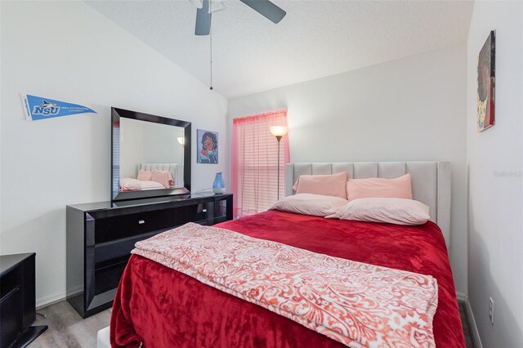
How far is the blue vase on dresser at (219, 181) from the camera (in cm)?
335.9
